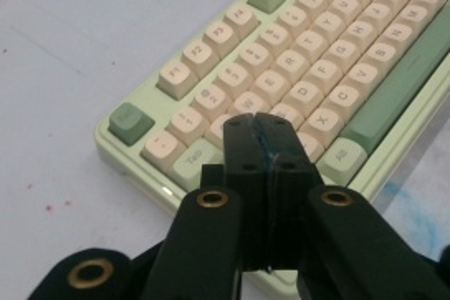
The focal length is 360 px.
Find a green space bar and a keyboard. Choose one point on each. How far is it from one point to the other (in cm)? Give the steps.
Green space bar: pixel (364, 130), depth: about 17.8 cm
Keyboard: pixel (341, 47), depth: about 20.5 cm
Offset in the image plane: about 5.0 cm
Depth offset = 20.5 - 17.8 = 2.7 cm
Straight-line distance = sqrt(offset in the image plane^2 + depth offset^2) = sqrt(5.0^2 + 2.7^2) = 5.7 cm
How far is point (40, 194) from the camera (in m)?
0.22
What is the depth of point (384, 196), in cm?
19.0
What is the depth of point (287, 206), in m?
0.09
